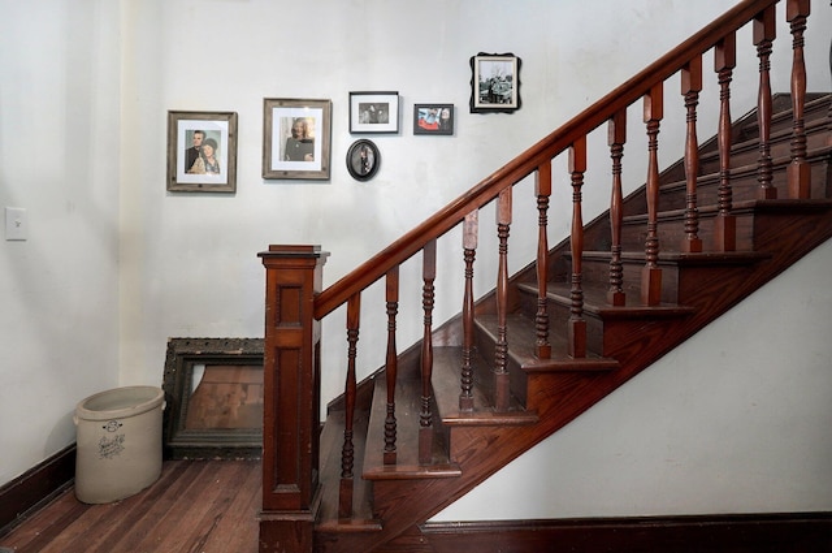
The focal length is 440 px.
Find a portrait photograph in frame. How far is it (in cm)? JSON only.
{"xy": [202, 151], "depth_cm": 210.2}
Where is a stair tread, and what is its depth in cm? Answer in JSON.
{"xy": [602, 303], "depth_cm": 147.1}
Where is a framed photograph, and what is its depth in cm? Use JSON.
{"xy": [213, 398], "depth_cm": 205.9}
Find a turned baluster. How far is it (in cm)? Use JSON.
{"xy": [349, 414], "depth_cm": 138.2}
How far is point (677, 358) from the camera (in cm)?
141.7
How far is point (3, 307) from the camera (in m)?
1.568
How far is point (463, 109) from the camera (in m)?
2.131
